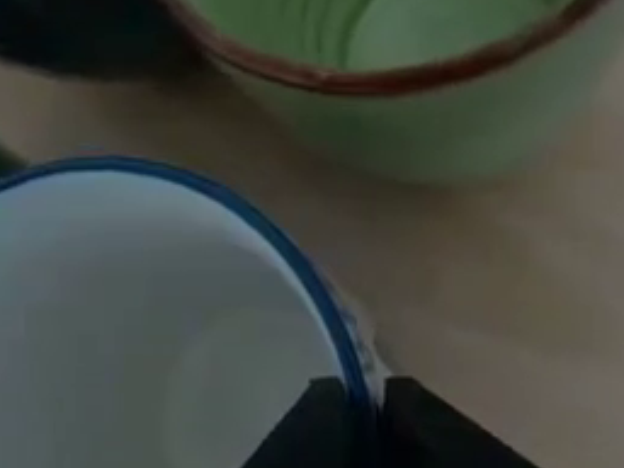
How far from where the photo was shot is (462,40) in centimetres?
20.5

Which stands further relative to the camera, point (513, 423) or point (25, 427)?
point (513, 423)

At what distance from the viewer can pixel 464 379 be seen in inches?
7.65

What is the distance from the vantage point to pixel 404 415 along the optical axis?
9.0cm

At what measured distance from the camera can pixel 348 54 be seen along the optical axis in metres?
0.213

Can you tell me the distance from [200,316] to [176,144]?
6.5 centimetres

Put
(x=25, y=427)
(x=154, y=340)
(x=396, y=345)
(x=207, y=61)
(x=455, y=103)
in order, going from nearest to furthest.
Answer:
(x=455, y=103) < (x=25, y=427) < (x=154, y=340) < (x=396, y=345) < (x=207, y=61)

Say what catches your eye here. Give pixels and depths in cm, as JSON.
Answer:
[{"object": "white-and-blue patterned mug", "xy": [93, 398], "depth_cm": 16.4}]

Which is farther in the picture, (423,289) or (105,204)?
(423,289)

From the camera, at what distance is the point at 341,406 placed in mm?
94

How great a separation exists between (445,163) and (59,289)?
76 mm

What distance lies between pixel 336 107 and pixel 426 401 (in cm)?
4.6

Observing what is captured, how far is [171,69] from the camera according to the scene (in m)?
0.220

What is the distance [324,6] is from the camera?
0.199m

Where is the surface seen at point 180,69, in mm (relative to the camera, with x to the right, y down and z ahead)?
(-37, -46, 224)

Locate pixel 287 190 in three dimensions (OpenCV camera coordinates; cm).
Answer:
(-0.7, -1.2, 21.3)

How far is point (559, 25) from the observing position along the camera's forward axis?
10.6cm
